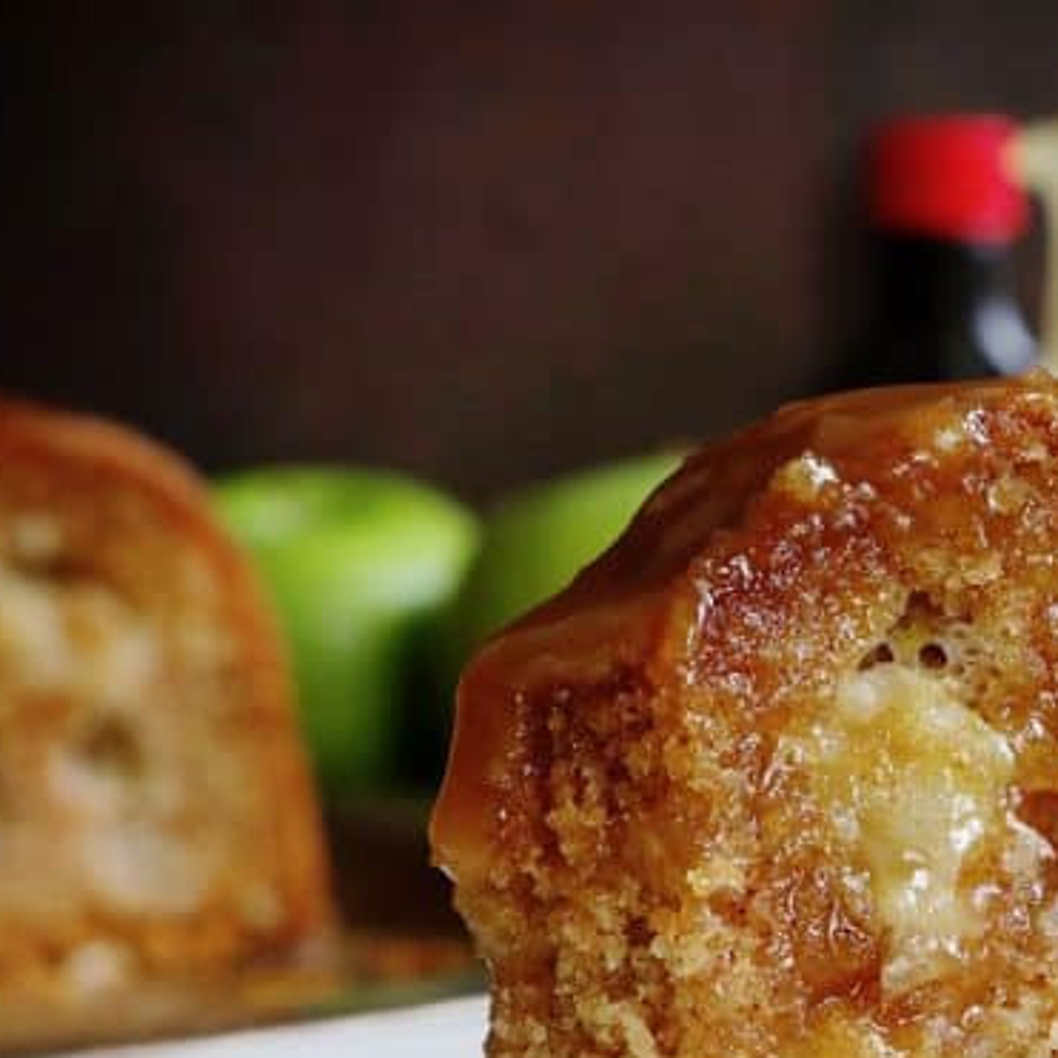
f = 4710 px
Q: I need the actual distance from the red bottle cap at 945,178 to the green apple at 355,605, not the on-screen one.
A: 17 cm
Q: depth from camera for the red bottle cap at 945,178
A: 106 cm
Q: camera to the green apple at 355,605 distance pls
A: 102 cm
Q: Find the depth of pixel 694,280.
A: 110 cm
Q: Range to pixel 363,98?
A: 107 cm
